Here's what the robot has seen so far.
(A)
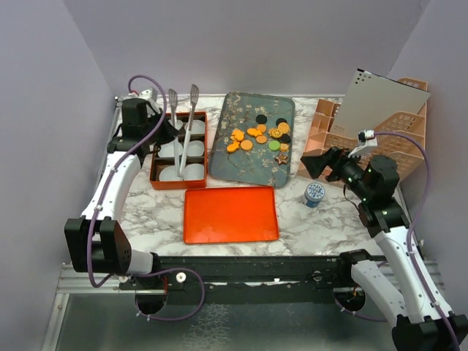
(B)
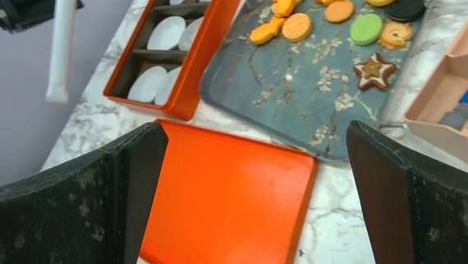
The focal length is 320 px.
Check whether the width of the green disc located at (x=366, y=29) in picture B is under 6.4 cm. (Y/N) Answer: Y
